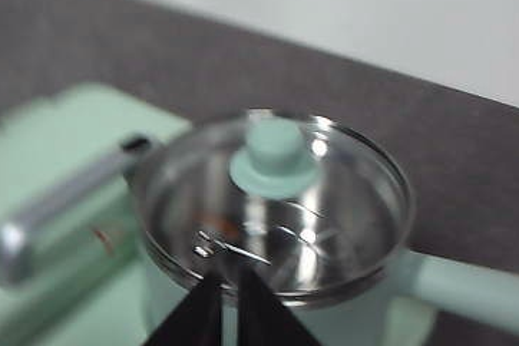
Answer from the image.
Teleop check — nudging the hand 4 inches forward, would it still be short of the lid at (x=267, y=207)? Write 1 for yes and 0 for no.
1
is the lid at (x=267, y=207) on the gripper's right side
Write 1 for yes and 0 for no.
1
